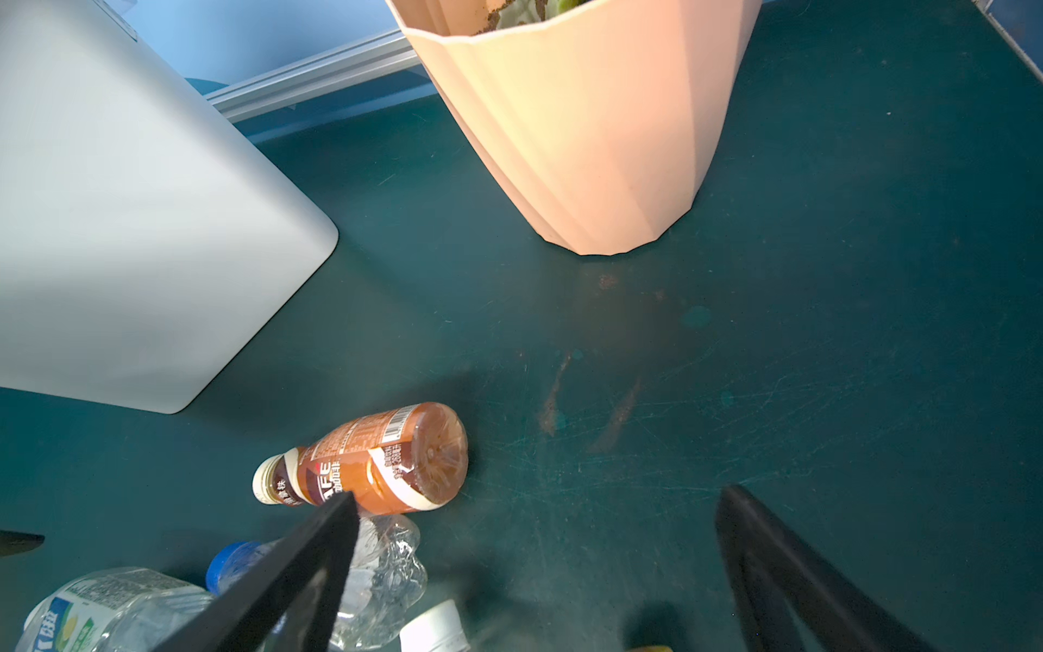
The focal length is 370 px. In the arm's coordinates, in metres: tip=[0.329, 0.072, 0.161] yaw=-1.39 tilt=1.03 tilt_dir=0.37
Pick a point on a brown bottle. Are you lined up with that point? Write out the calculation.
Brown bottle: at (393, 456)
Where the gripper would land, going straight down: (595, 524)
Error right in the picture ≈ -0.100 m
Error up in the picture ≈ 0.031 m
Picture right, in the arm's axes = (cos(yaw), sin(yaw)) = (cos(-1.39), sin(-1.39)) = (0.180, -0.984)
Picture up, in the arm's axes = (-sin(yaw), cos(yaw)) = (0.984, 0.180)
Move = error right × picture right + error up × picture up = -0.100 × (0.180, -0.984) + 0.031 × (0.984, 0.180) = (0.013, 0.104) m
New position = tip + move = (0.329, 0.072) + (0.013, 0.104) = (0.342, 0.176) m
Length of the move = √(0.013² + 0.104²) = 0.105 m
Lined up (within 0.02 m)? 0.105 ≥ 0.02, so no
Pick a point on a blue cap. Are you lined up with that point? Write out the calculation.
Blue cap: at (226, 555)
Where the gripper would land, going straight down: (595, 524)
Error right in the picture ≈ -0.244 m
Error up in the picture ≈ -0.014 m
Picture right, in the arm's axes = (cos(yaw), sin(yaw)) = (cos(-1.39), sin(-1.39)) = (0.180, -0.984)
Picture up, in the arm's axes = (-sin(yaw), cos(yaw)) = (0.984, 0.180)
Move = error right × picture right + error up × picture up = -0.244 × (0.180, -0.984) + (-0.014) × (0.984, 0.180) = (-0.058, 0.238) m
New position = tip + move = (0.329, 0.072) + (-0.058, 0.238) = (0.271, 0.310) m
Length of the move = √((-0.058)² + 0.238²) = 0.245 m
Lined up (within 0.02 m)? 0.245 ≥ 0.02, so no
